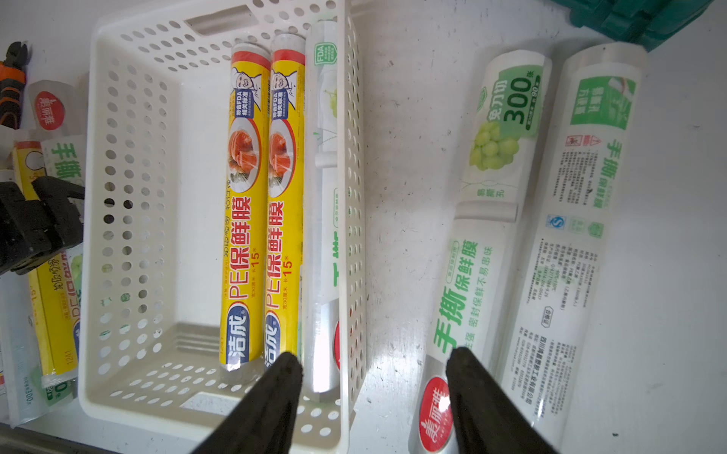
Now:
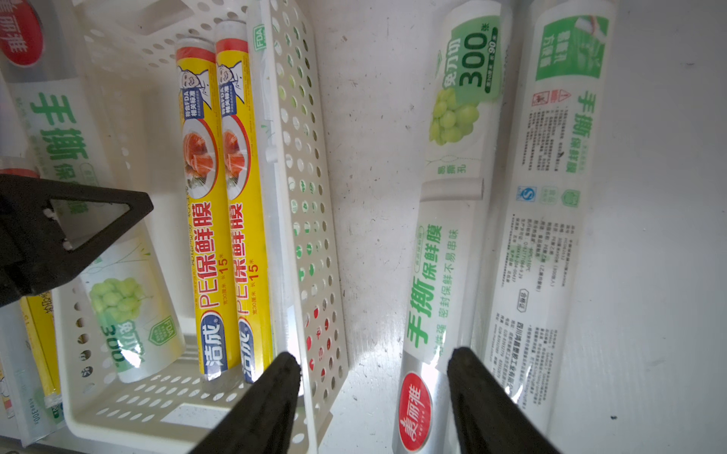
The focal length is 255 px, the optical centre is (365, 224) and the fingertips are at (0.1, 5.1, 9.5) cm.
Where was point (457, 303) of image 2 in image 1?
[486, 315]
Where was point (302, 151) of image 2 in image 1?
[351, 160]
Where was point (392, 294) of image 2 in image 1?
[415, 302]
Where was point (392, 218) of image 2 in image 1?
[422, 231]
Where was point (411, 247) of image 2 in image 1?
[437, 260]
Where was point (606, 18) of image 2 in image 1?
[634, 81]
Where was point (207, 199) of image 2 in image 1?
[248, 194]
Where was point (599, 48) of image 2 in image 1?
[627, 105]
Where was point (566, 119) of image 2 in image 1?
[596, 161]
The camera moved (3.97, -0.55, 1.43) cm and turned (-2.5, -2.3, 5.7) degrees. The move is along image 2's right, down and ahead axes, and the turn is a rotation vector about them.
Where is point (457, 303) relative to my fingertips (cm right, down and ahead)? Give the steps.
Same point in image 1: (486, 315)
Lens distortion: small
With the camera's turn undone = (486, 315) rotated by (2.5, 2.3, -5.7) degrees = (505, 291)
Shift in x = 505 − 457 = 48 px
Pixels from centre = 505 − 365 = 140 px
Depth = (focal length × move right − pixels from centre × move ahead) / shift = (255 × 3.97 − 140 × 1.43) / 48 = (1012.35 − 200.2) / 48 = 812.15 / 48 = 16.9 cm
Right of the camera ≈ 6.1 cm
Down from the camera ≈ 4.9 cm
Offset = (right, down, depth) − fingertips = (6.1, 4.9, 16.9) − (0.1, 5.1, 9.5) = (6.0, -0.2, 7.4) cm
Would closing now pinch that exact spot? no
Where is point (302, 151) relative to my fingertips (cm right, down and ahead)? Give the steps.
Same point in image 1: (351, 160)
Lens distortion: small
With the camera's turn undone = (351, 160) rotated by (2.5, 2.3, -5.7) degrees = (354, 149)
Shift in x = 354 − 302 = 52 px
Pixels from centre = 354 − 365 = -11 px
Depth = (focal length × move right − pixels from centre × move ahead) / shift = (255 × 3.97 − (-11) × 1.43) / 52 = (1012.35 − (-15.73)) / 52 = 1028.08 / 52 = 19.8 cm
Right of the camera ≈ -4.9 cm
Down from the camera ≈ -5.3 cm
Offset = (right, down, depth) − fingertips = (-4.9, -5.3, 19.8) − (0.1, 5.1, 9.5) = (-5.0, -10.4, 10.3) cm
Would closing now pinch that exact spot? no
